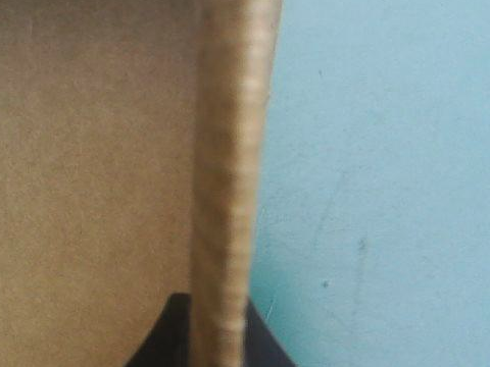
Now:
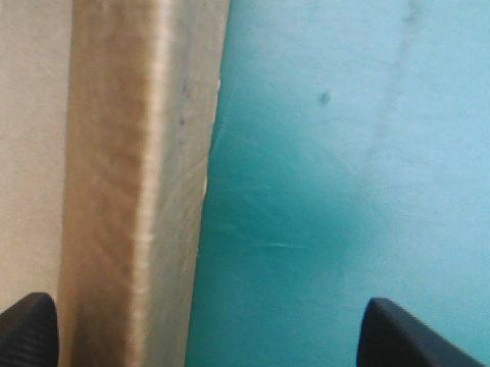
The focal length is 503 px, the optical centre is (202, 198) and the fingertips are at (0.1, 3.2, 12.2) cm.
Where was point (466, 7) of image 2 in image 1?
[387, 243]
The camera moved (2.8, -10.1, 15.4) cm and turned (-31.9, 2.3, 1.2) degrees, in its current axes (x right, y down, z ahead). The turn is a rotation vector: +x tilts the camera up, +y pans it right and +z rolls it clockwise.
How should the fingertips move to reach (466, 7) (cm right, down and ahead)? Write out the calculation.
Same point in image 1: (387, 243)
Lens distortion: small
Corrected for the turn = (387, 243) rotated by (31.9, -2.3, -1.2) degrees = (382, -59)
Disparity in x = 382 − 466 = -84 px
Pixels from centre = 382 − 202 = 180 px
Depth = (focal length × move right − pixels from centre × move ahead) ÷ disparity = (503 × 2.8 − 180 × 15.4) ÷ (-84) = (1408.4 − 2772) ÷ (-84) = -1363.6 ÷ (-84) = 16.2 cm
Right of the camera = (x − centre x) × depth ÷ focal length = (466 − 202) × 16.2 ÷ 503 = 8.5 cm
Down from the camera = (y − centre y) × depth ÷ focal length = (7 − 198) × 16.2 ÷ 503 = -6.2 cm
Offset = (right, down, depth) − fingertips = (8.5, -6.2, 16.2) − (0.1, 3.2, 12.2) = (8.4, -9.4, 4.0) cm
Between the fingers? no
